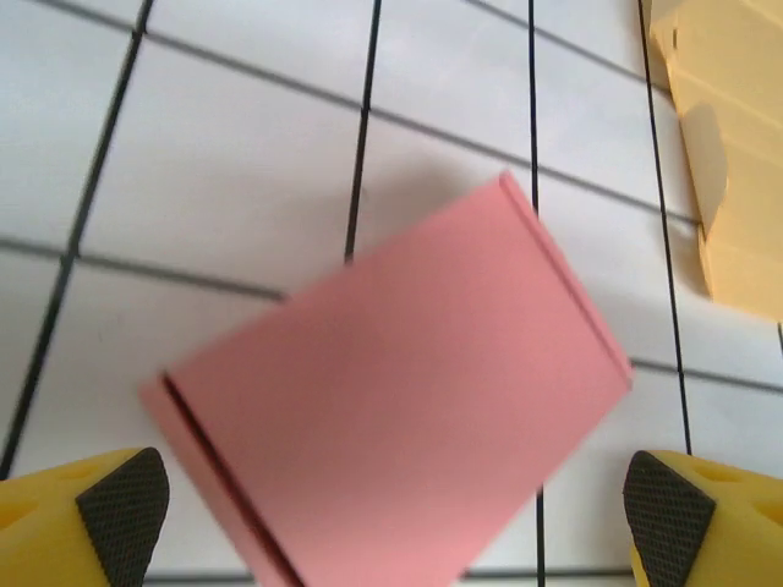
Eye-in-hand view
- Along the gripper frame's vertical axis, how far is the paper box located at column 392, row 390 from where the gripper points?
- Move the gripper 1.0 in down.
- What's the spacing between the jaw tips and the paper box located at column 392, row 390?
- Around 2.5 in, I'd say.
